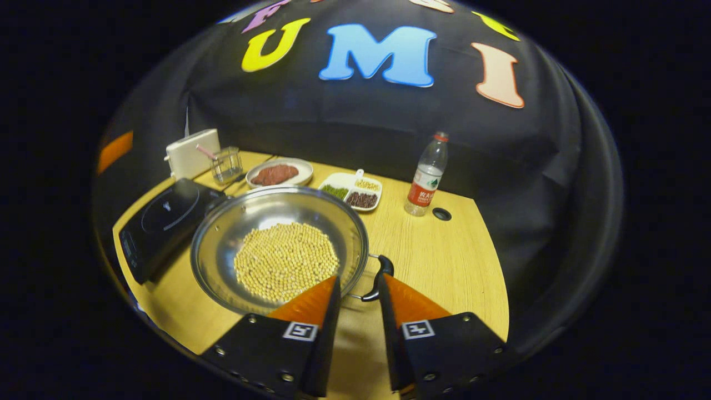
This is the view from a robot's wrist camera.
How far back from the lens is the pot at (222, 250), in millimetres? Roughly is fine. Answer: 220
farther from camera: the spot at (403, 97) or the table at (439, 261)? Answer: spot at (403, 97)
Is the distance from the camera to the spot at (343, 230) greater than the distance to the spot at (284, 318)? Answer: yes
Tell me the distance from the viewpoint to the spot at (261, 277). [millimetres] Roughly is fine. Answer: 213
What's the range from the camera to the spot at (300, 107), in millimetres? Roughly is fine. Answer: 501
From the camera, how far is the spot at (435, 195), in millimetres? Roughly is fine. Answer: 515
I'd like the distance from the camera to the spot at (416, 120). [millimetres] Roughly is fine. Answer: 440
